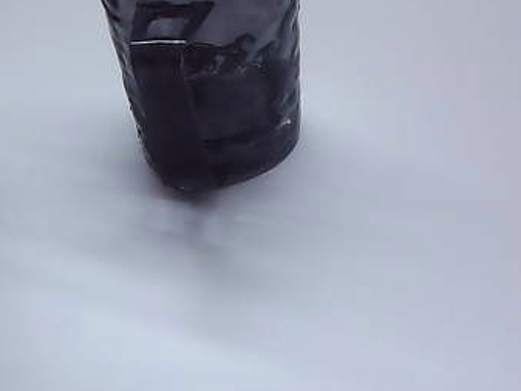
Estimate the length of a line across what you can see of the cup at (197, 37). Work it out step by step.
True span: about 7.1 cm
Endpoints: (118, 59), (298, 10)
Span in the image = sqrt((298 - 118)^2 + (59 - 10)^2) = 187 px
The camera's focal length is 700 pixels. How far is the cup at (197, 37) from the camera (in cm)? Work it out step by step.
Distance = focal length * true span / span in the image = 700 * 7.1 / 187 = 26.6 cm
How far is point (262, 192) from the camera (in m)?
0.29
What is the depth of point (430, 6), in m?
0.37
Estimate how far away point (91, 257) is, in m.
0.28
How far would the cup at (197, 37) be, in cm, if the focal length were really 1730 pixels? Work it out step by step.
Distance = focal length * true span / span in the image = 1730 * 7.1 / 187 = 65.7 cm
